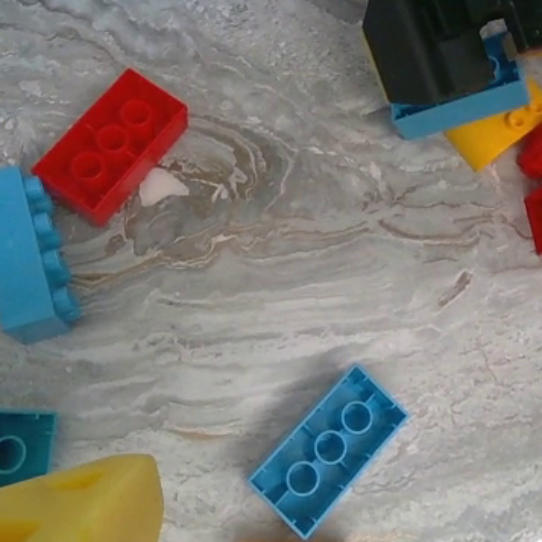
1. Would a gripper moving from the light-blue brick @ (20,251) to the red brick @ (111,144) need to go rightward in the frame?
yes
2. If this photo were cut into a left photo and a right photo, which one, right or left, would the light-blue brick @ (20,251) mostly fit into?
left
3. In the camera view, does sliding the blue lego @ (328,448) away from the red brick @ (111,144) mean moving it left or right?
right
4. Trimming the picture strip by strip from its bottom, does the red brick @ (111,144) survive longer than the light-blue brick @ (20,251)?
yes
